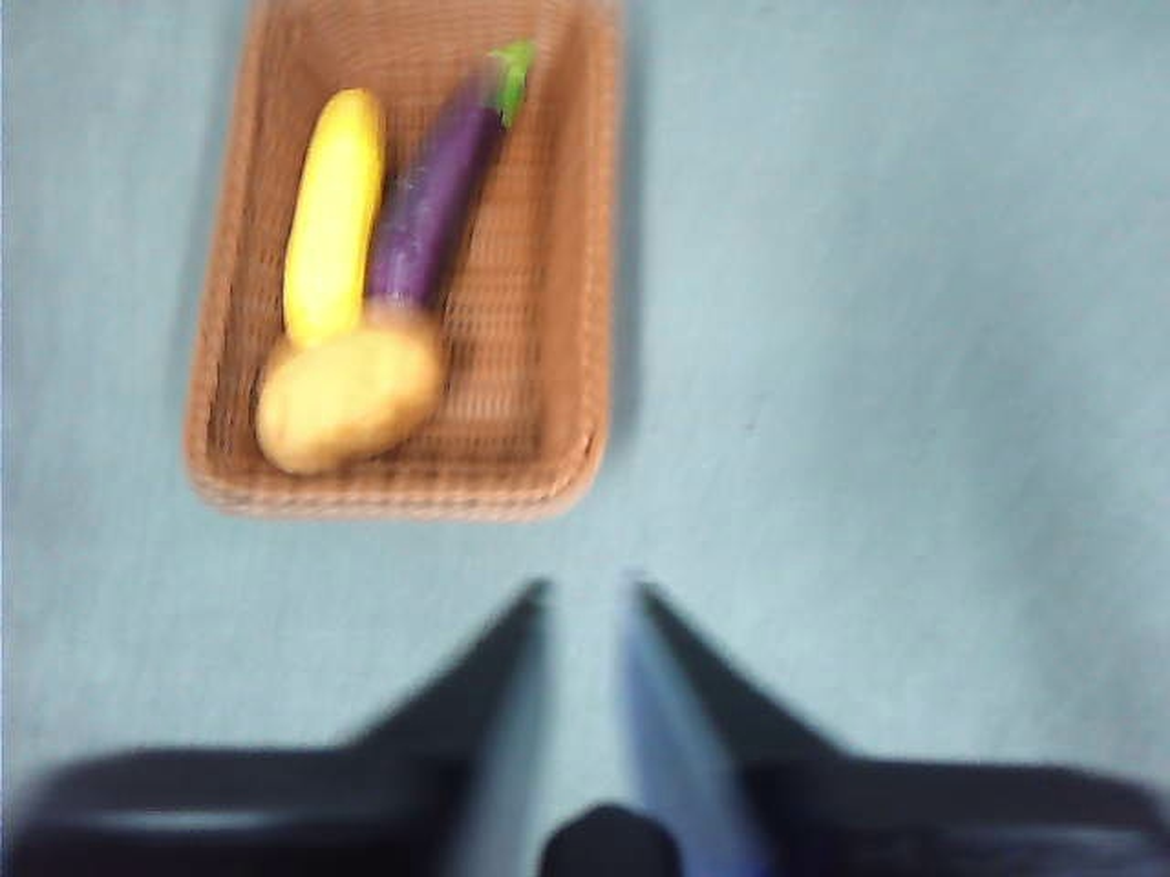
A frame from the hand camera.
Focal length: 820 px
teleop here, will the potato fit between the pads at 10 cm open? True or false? true
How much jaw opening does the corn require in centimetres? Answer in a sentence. The corn has a width of 4.0 cm.
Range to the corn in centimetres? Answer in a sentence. The image puts the corn at a depth of 42.8 cm.
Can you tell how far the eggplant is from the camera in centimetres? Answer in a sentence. The z-distance from the camera to the eggplant is 43.6 cm.
